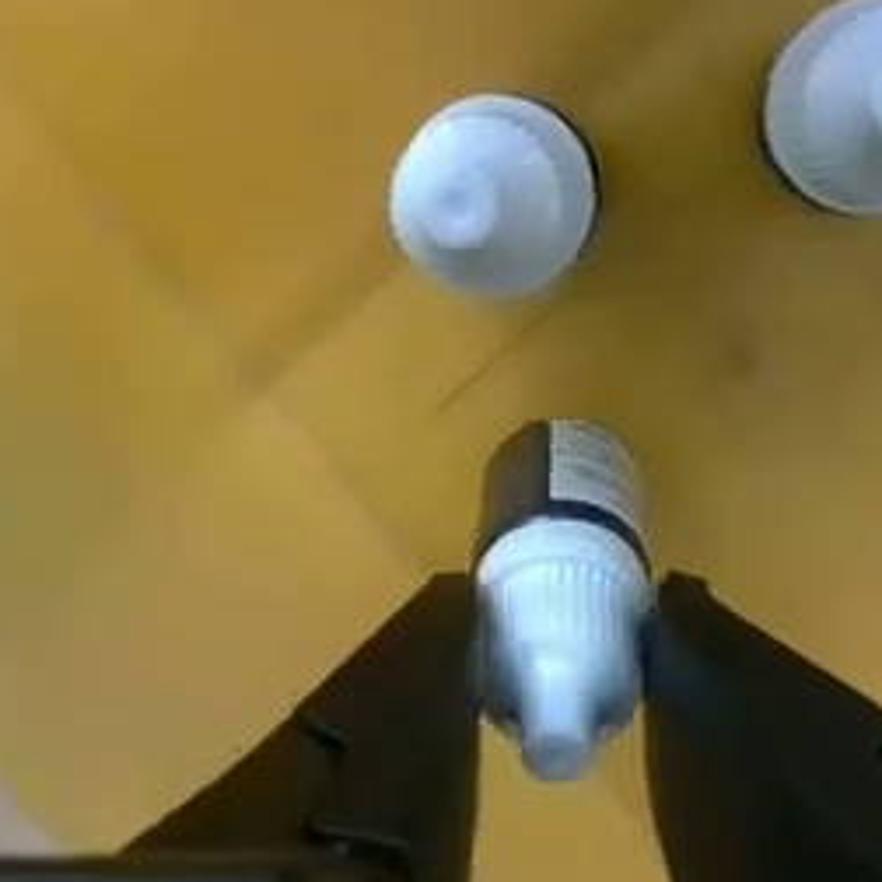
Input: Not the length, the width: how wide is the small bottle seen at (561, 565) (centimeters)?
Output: 1.5 centimeters.
